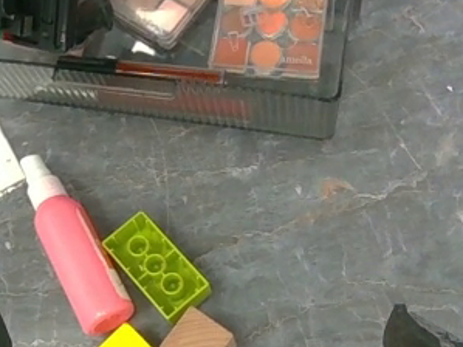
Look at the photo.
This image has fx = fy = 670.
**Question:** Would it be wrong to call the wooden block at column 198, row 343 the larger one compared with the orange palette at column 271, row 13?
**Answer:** yes

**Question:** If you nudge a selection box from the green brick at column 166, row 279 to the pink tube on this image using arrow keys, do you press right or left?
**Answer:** left

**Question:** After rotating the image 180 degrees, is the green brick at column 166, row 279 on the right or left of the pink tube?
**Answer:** left

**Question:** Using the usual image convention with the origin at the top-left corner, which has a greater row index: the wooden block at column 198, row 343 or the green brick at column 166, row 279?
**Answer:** the wooden block

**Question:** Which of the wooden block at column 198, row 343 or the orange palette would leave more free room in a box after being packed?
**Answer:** the wooden block

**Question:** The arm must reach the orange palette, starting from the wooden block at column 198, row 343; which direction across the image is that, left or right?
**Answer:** right

